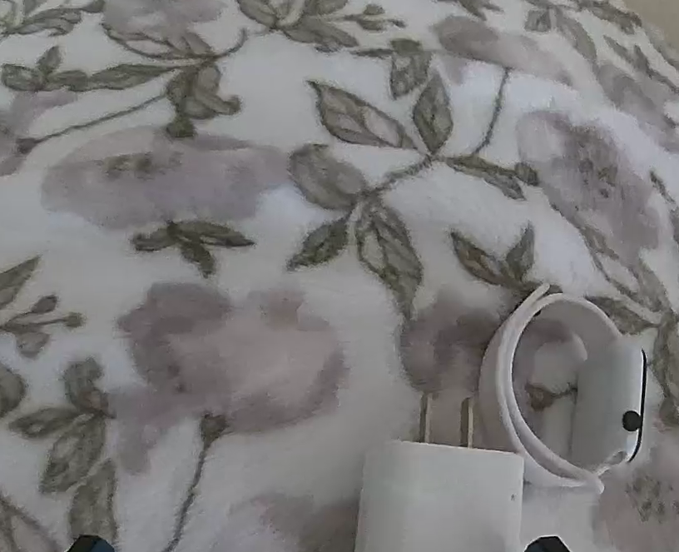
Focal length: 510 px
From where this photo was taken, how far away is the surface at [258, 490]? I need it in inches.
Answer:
The camera depth at the surface at [258, 490] is 5.2 inches.
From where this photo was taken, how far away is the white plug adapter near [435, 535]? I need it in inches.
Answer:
The camera depth at the white plug adapter near [435, 535] is 4.3 inches.
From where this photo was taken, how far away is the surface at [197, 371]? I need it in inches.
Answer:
The camera depth at the surface at [197, 371] is 5.7 inches.
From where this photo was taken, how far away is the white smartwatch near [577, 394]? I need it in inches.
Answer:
The camera depth at the white smartwatch near [577, 394] is 6.2 inches.
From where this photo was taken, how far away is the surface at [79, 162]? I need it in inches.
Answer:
The camera depth at the surface at [79, 162] is 6.1 inches.
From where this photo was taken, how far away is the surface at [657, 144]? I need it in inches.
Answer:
The camera depth at the surface at [657, 144] is 8.4 inches.
